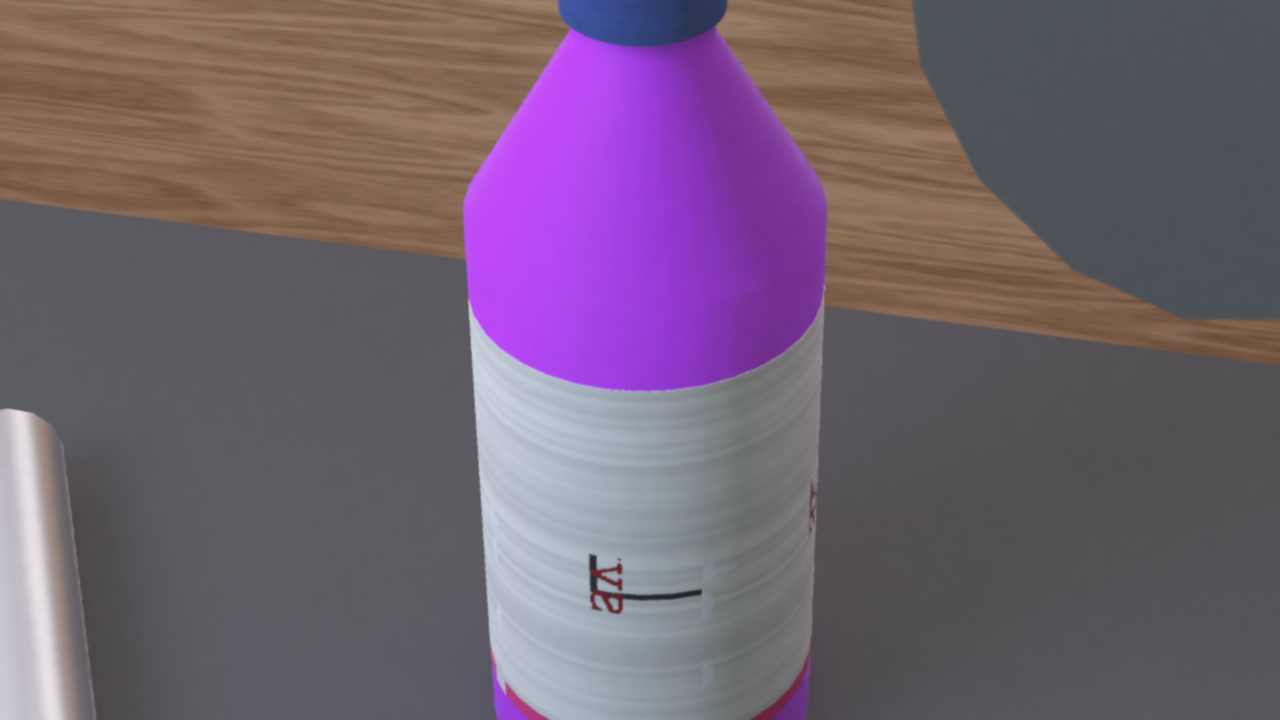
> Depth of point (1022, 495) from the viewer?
60.6 cm
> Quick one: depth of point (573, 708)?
51.5 cm
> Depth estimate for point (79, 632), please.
54.6 cm
